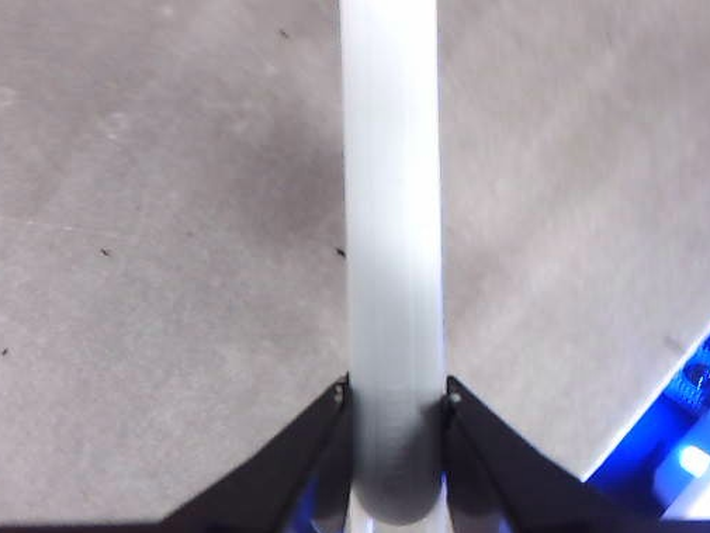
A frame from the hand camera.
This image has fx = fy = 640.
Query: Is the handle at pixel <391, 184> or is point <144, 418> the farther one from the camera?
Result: Point <144, 418>, I'd say.
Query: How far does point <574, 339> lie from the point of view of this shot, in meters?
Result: 0.282 meters, roughly.
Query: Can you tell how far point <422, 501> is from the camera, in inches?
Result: Around 4.6 inches.
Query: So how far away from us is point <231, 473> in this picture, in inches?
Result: 3.6 inches or so.
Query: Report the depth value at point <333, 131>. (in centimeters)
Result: 32.2 centimeters from the camera.
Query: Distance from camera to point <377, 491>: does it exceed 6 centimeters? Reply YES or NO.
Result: YES.
